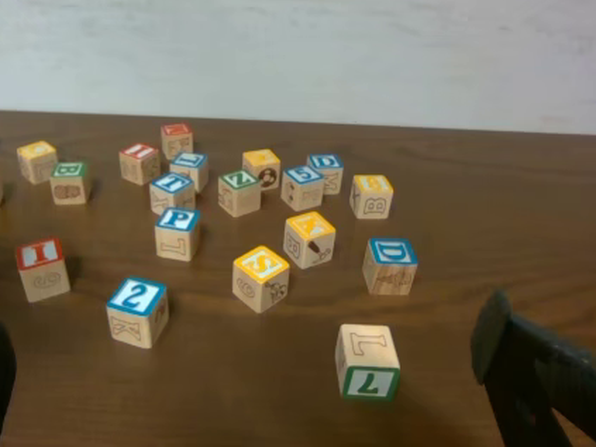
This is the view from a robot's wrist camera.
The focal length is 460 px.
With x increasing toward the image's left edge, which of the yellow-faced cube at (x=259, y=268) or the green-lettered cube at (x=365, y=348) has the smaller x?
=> the green-lettered cube
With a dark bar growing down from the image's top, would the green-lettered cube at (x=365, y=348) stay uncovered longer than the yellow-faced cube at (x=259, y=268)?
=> yes
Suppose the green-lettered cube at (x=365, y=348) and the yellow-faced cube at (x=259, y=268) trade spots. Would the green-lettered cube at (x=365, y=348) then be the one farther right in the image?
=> no
